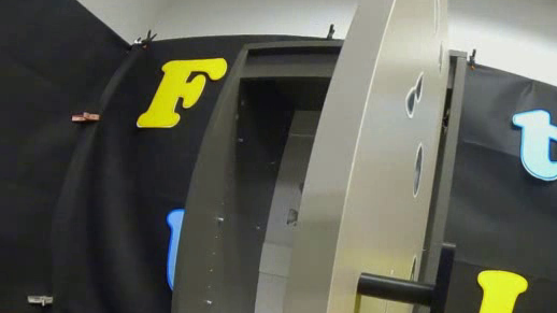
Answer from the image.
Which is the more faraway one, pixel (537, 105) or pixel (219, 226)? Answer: pixel (537, 105)
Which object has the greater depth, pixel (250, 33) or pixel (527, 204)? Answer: pixel (250, 33)
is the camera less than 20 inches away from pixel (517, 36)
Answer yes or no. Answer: No
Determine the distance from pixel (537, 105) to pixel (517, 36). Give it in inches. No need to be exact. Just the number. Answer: 15
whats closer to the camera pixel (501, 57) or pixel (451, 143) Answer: pixel (451, 143)
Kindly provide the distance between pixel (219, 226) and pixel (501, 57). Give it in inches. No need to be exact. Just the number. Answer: 43
